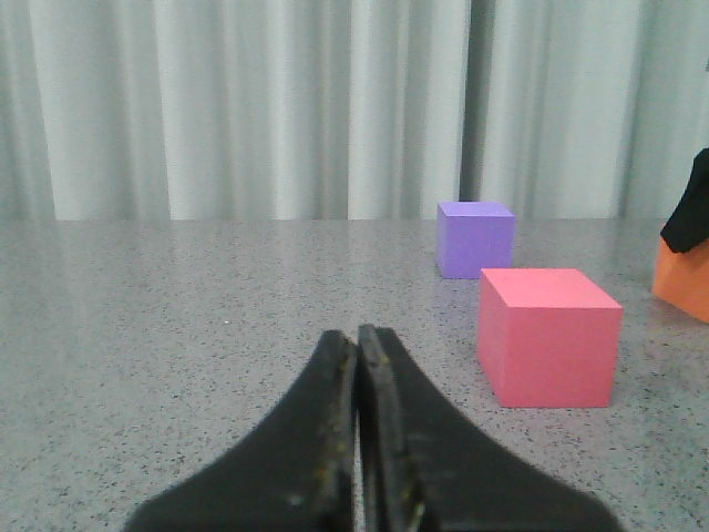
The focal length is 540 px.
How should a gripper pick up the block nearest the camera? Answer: Grip it gently by opposite sides.
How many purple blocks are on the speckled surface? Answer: Just one.
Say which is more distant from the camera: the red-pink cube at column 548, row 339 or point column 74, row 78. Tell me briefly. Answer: Point column 74, row 78 is the farther one.
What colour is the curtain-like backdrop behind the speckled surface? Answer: The backdrop is a pale grey-white.
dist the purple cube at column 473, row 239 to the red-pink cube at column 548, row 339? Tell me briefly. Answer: My estimate is 20.2 cm.
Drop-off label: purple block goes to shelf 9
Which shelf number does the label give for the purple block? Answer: Shelf 9.
